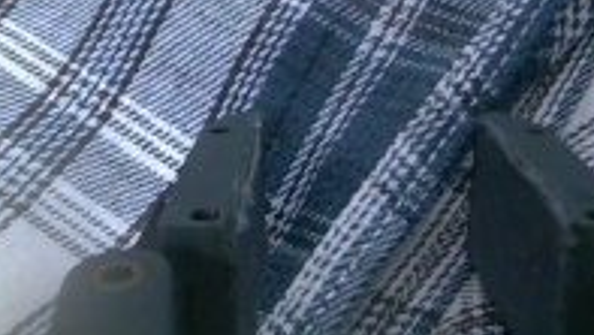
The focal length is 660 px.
**Question:** What distance is there between the surface at (x=502, y=116) and the surface at (x=450, y=134)?
**Answer:** The distance is about 7 millimetres.

**Question:** Estimate the distance from the camera to the surface at (x=417, y=67).
**Answer:** About 95 millimetres.

**Question:** Give me the range from the camera to the surface at (x=499, y=19).
**Answer:** About 93 millimetres from the camera.

**Question:** Given 200 millimetres, is the surface at (x=206, y=52) nearer the camera than that?
**Answer:** Yes.

**Question:** Say the depth of the surface at (x=450, y=134).
**Answer:** I'd say 90 millimetres.

